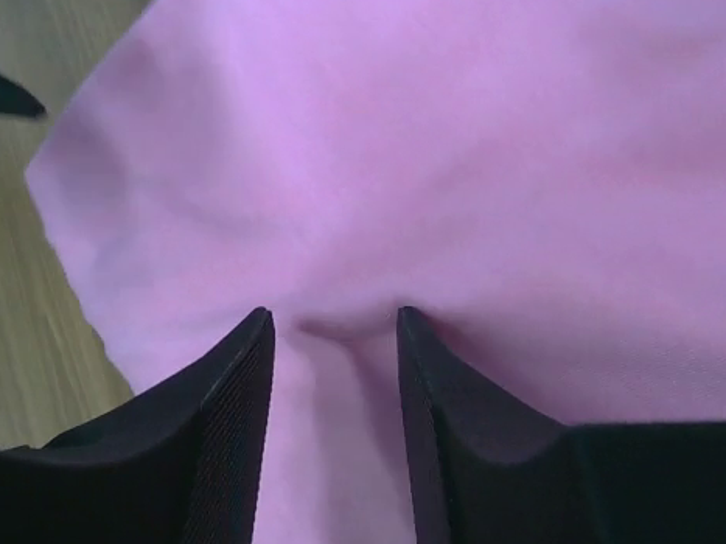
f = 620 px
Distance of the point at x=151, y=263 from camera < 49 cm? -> yes
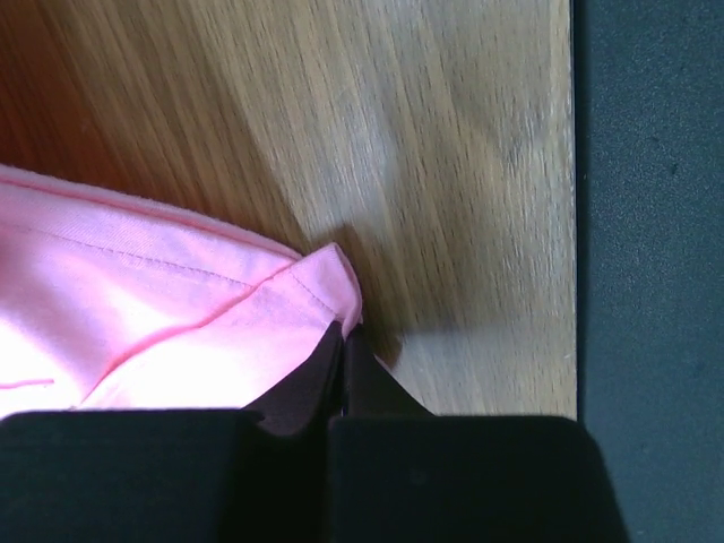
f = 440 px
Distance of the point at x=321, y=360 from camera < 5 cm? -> no
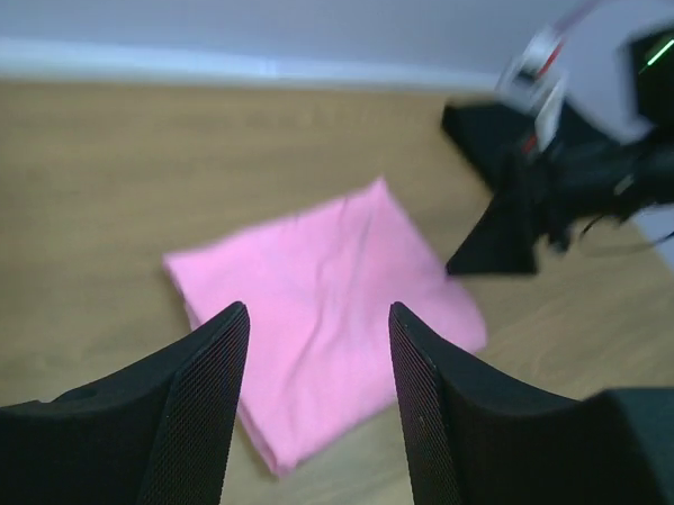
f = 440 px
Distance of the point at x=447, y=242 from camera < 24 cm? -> no
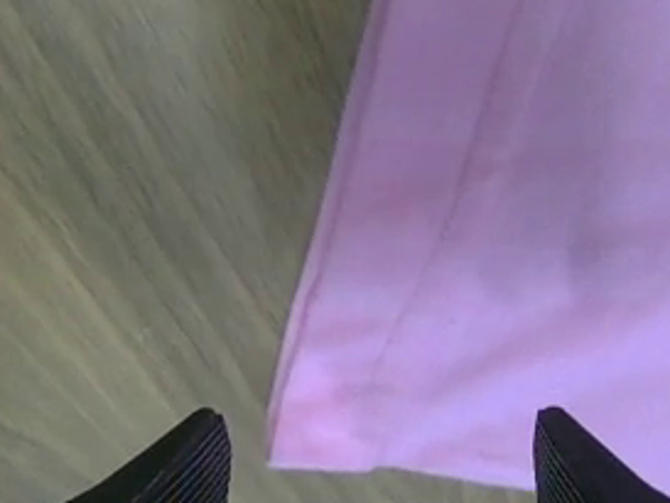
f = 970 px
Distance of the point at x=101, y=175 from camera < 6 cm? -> no
